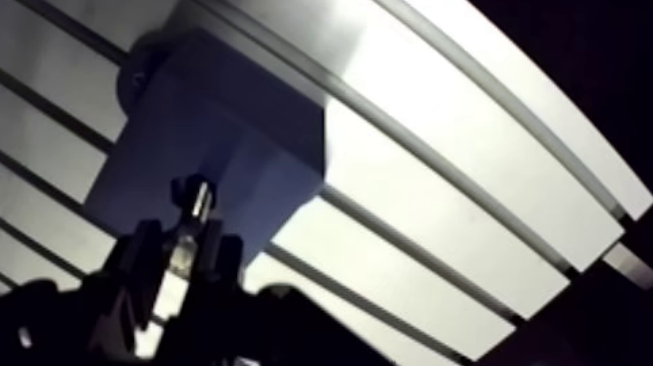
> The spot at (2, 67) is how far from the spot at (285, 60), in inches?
about 6 inches
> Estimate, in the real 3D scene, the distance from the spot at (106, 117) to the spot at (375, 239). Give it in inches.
about 6 inches
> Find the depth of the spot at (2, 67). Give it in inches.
about 10 inches
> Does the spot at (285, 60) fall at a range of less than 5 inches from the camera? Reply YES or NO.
NO
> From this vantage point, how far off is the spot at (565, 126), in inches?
about 10 inches
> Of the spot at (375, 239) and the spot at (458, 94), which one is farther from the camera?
the spot at (375, 239)
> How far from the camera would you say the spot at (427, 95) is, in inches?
about 10 inches
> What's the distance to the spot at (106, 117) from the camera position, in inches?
about 10 inches
